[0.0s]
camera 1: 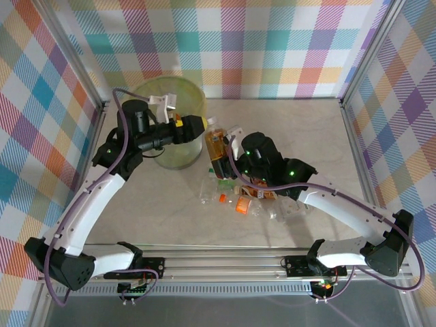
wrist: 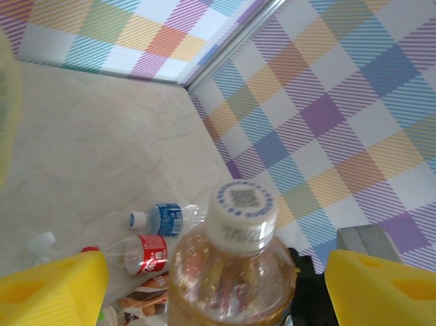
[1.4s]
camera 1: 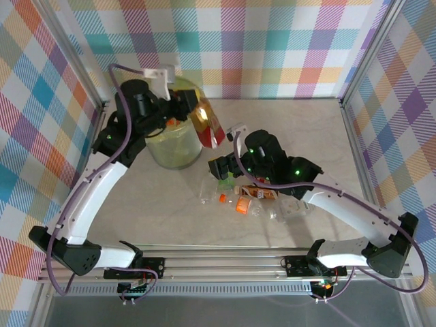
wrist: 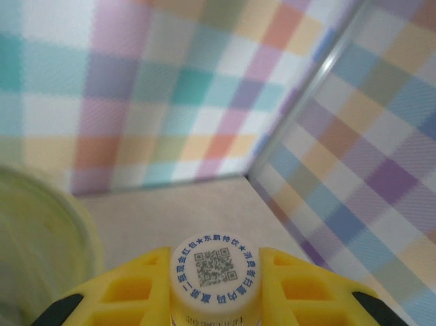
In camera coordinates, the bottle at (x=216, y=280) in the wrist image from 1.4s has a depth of 0.070 m.
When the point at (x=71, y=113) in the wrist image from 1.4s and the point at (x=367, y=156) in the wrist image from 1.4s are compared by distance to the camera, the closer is the point at (x=71, y=113) in the wrist image from 1.4s.
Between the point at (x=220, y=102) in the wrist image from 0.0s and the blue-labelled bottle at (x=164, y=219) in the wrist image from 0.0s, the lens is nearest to the blue-labelled bottle at (x=164, y=219) in the wrist image from 0.0s.
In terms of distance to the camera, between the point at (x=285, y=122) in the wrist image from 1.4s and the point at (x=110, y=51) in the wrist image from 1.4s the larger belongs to the point at (x=285, y=122) in the wrist image from 1.4s.
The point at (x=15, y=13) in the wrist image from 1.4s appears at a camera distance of 0.348 m.
